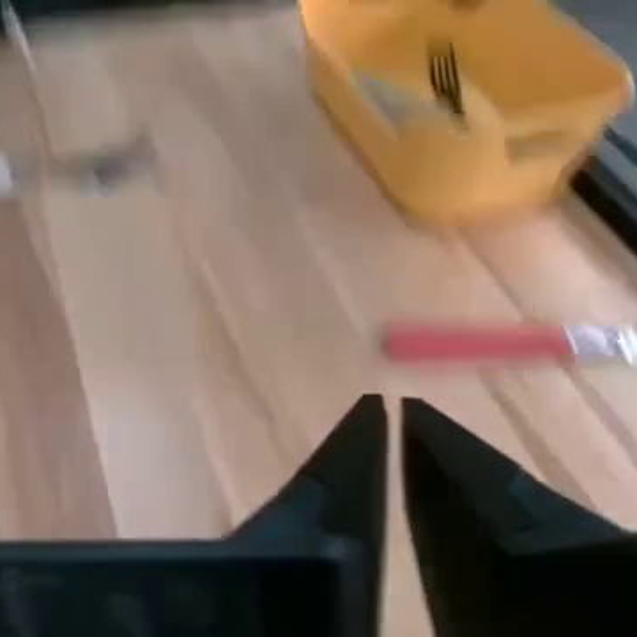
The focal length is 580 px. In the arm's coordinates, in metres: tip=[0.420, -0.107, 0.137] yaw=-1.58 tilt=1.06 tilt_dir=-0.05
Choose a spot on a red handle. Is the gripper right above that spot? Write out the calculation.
Red handle: at (414, 344)
Going straight down, the gripper lands at: (346, 606)
Error right in the picture ≈ 0.034 m
Error up in the picture ≈ 0.120 m
Picture right, in the arm's axes = (cos(yaw), sin(yaw)) = (cos(-1.58), sin(-1.58)) = (-0.009, -1.000)
Picture up, in the arm's axes = (-sin(yaw), cos(yaw)) = (1.000, -0.009)
Move = error right * picture right + error up * picture up = 0.034 * (-0.009, -1.000) + 0.120 * (1.000, -0.009) = (0.120, -0.035) m
New position = tip + move = (0.420, -0.107) + (0.120, -0.035) = (0.540, -0.142) m
Length of the move = sqrt(0.120^2 + (-0.035)^2) = 0.125 m
Lined up (within 0.02 m)? 0.125 >= 0.02, so no
